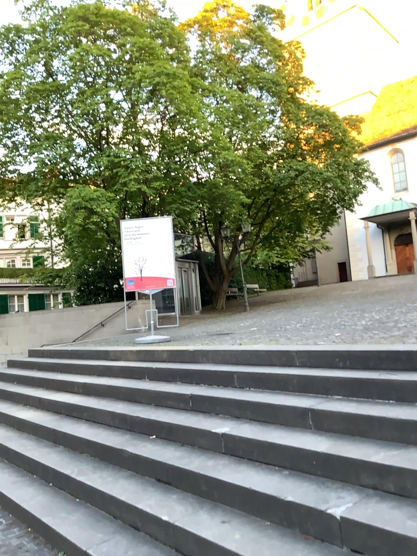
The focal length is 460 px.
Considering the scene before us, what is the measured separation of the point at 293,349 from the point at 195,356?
3.97ft

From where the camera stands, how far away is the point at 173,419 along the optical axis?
375 cm

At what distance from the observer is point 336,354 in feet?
11.8

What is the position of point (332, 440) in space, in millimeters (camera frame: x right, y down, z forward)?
(733, 993, 2709)

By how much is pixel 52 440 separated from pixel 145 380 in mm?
1051

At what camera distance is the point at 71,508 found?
3291mm

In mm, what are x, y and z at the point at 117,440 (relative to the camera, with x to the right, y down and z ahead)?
(-762, 1425, 3889)

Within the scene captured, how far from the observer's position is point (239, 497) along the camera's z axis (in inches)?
103

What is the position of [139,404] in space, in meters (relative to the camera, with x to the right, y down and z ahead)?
(-0.65, 1.26, 4.38)

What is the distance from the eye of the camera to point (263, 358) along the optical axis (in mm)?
4121

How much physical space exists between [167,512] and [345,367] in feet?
5.37

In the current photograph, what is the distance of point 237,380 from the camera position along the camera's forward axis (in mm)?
4020

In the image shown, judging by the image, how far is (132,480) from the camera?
330 centimetres

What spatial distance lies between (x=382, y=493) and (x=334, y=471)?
29 cm

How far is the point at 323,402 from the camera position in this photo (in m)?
3.15

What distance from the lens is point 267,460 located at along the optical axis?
9.45 ft
